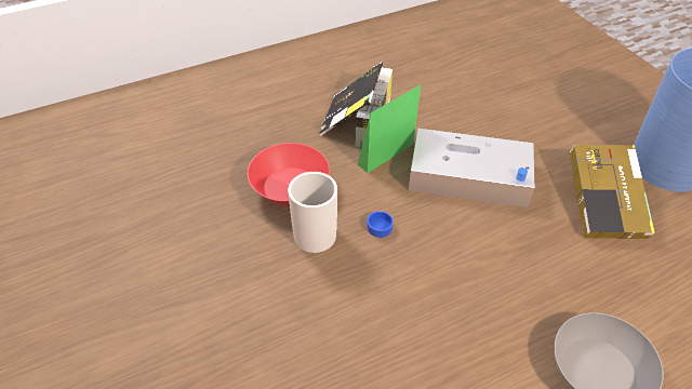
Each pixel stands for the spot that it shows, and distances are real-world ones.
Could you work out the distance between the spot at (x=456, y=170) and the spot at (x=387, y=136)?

115mm

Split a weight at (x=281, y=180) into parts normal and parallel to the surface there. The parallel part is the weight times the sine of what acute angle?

0 degrees

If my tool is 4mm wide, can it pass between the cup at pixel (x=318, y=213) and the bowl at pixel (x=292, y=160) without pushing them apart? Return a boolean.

true

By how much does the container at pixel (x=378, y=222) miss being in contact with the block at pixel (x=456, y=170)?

67mm

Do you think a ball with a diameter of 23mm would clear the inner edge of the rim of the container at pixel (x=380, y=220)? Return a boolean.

true

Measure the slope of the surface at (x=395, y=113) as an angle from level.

90 degrees

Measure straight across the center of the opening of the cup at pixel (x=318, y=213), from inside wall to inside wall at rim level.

56mm

